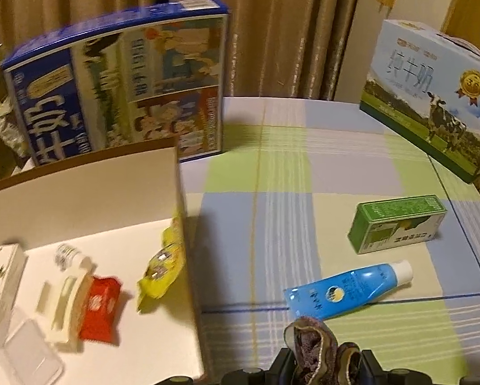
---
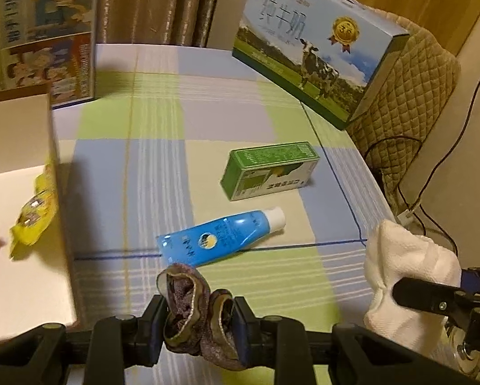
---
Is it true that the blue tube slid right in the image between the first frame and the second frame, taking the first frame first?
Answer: no
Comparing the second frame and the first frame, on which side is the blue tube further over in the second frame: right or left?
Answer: left
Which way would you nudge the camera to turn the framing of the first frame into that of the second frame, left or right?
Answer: right
